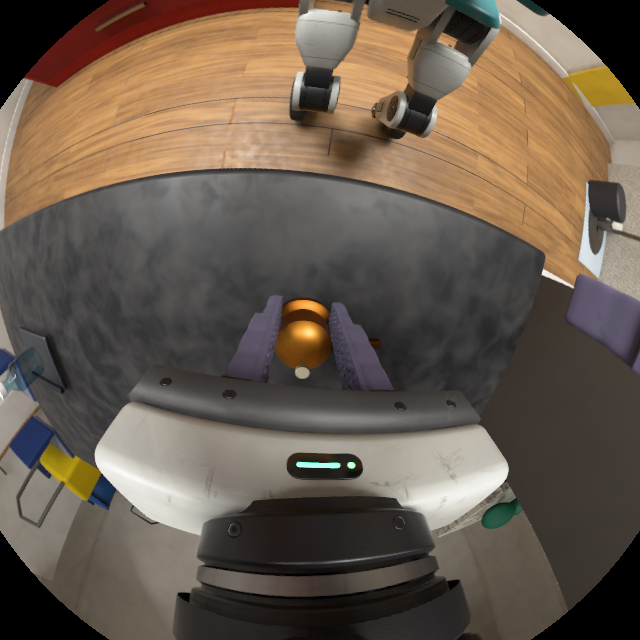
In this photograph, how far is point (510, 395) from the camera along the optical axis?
0.90m

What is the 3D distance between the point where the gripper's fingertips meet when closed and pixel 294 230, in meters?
0.07

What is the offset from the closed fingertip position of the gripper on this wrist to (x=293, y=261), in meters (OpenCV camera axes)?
(-0.012, -0.047, 0.003)

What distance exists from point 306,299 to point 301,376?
0.07 m

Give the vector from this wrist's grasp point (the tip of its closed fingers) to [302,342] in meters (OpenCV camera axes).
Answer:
(-0.001, 0.026, -0.026)

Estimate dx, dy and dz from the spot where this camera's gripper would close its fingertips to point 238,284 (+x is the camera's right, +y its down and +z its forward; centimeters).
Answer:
(-6.7, -2.7, 0.7)

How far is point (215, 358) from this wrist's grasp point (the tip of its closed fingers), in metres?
0.13

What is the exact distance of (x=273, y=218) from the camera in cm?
19.3

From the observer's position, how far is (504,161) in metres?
0.77

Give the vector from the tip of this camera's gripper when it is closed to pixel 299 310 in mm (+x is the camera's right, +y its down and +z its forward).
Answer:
(-6, -1, -4)

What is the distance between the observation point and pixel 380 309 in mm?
236

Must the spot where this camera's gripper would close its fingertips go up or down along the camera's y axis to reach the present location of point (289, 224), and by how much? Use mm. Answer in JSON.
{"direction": "up", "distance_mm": 79}

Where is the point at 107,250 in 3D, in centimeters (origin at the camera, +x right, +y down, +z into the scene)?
(-25.1, -8.2, 18.2)

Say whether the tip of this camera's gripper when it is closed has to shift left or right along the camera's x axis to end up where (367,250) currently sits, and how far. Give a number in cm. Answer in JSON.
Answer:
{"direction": "right", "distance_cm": 5.8}

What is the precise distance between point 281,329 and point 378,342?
0.09 m

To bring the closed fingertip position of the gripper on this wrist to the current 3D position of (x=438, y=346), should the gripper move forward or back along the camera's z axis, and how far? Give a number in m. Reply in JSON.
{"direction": "forward", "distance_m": 0.054}

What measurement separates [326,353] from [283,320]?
4.7cm

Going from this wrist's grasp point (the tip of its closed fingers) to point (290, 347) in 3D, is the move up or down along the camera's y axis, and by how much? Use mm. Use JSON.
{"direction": "down", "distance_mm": 30}

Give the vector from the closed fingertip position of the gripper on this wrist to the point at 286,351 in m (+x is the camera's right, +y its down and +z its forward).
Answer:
(-0.015, 0.033, -0.022)

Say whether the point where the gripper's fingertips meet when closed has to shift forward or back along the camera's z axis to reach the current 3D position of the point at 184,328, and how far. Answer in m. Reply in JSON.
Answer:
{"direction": "forward", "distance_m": 0.022}
